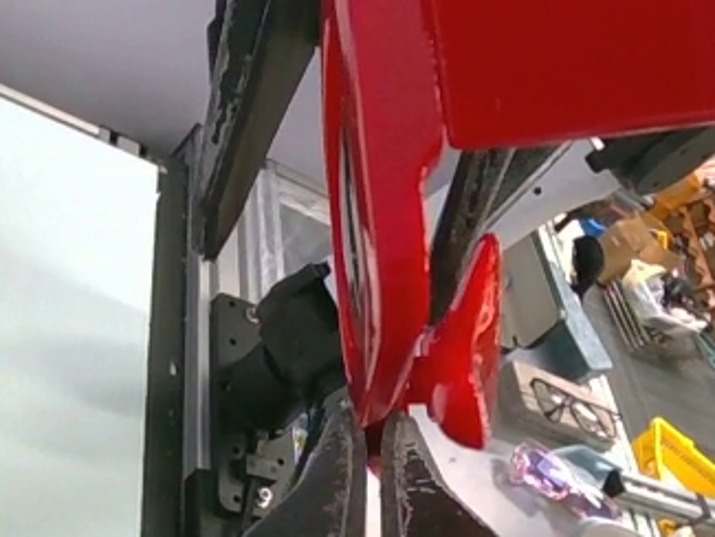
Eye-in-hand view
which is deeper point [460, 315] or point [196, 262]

For point [460, 315] versus point [196, 262], the deeper object is point [196, 262].

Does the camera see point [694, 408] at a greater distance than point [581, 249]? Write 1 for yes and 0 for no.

1

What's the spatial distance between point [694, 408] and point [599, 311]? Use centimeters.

The segment joining point [694, 408] and point [599, 311] has a length of 50 centimeters.

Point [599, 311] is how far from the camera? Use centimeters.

In this image, the depth of point [599, 311] is roughly 301 centimeters.

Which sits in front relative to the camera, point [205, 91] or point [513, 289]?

In the depth comparison of point [205, 91] and point [513, 289], the closer one is point [205, 91].

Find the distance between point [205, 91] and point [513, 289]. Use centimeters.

The segment joining point [205, 91] and point [513, 289] has a length of 41 centimeters.

